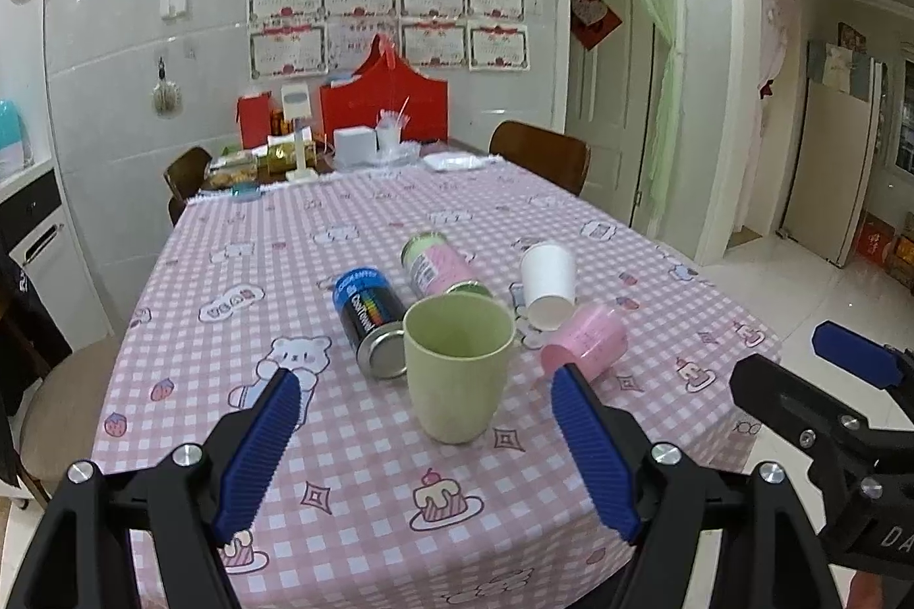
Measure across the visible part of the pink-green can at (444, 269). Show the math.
Actual size: about 6.8 cm
Edges: (413, 292), (463, 256)
Size in the image = sqrt((463 - 413)^2 + (292 - 256)^2) = 62 px
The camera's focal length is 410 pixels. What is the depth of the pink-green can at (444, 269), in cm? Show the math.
Depth = focal length * actual size / size in the image = 410 * 6.8 / 62 = 45.0 cm
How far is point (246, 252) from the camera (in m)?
0.60
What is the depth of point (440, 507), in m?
0.25
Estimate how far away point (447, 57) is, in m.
1.41
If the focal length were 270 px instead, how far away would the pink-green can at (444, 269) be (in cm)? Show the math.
Depth = focal length * actual size / size in the image = 270 * 6.8 / 62 = 29.6 cm
